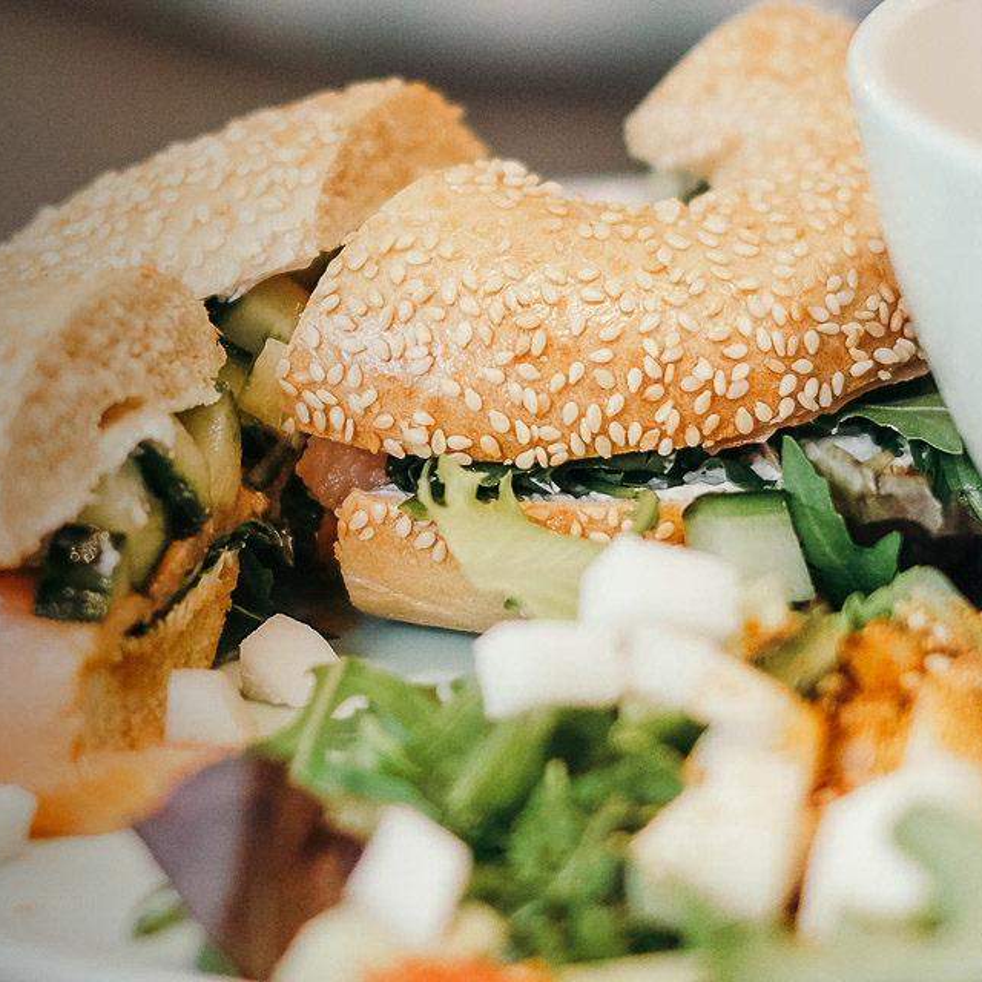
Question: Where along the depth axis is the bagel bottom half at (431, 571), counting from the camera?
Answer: Along the camera's viewing axis, the bagel bottom half at (431, 571) is 28.9 cm out.

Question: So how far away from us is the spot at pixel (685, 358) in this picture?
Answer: Relative to the camera, the spot at pixel (685, 358) sits at a depth of 28.0 cm.

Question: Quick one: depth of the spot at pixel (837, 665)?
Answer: In camera coordinates, the spot at pixel (837, 665) has a depth of 23.6 cm.

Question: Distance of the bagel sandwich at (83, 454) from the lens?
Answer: From the look of it, the bagel sandwich at (83, 454) is 25.5 cm from the camera.

